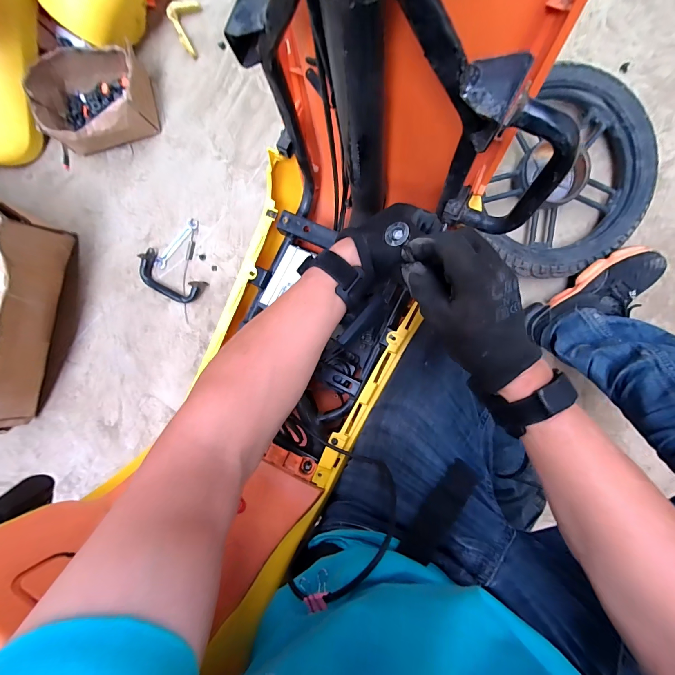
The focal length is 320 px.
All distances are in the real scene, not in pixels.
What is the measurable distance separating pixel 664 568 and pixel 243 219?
0.767 meters

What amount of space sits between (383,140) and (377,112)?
0.048m

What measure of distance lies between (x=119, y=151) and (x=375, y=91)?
0.710m

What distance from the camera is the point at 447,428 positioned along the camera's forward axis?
0.386 m

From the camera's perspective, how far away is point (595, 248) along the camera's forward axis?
615 millimetres

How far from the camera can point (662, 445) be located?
1.324ft

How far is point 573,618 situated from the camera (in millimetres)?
296

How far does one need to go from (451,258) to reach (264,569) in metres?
0.368

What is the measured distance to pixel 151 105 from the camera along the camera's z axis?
2.224 ft

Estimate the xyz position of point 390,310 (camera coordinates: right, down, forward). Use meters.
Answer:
(0.079, -0.040, 0.479)

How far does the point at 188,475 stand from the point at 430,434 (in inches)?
10.66

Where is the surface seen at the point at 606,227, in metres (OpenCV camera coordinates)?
(0.524, -0.214, 0.628)

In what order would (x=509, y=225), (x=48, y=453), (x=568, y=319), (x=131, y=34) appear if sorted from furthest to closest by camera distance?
(x=48, y=453) > (x=131, y=34) > (x=568, y=319) > (x=509, y=225)

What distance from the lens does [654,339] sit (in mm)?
509

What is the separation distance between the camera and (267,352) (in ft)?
0.842

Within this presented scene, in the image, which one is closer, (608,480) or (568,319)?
(608,480)

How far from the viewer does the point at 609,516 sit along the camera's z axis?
0.224 m

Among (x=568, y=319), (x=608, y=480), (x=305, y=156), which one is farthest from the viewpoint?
(x=568, y=319)

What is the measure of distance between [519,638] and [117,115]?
944mm

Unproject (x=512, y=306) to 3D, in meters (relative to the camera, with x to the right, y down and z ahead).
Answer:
(0.137, -0.025, 0.254)

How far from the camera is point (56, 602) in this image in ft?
0.512

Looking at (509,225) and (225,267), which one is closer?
(509,225)

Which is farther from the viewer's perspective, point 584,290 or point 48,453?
point 48,453
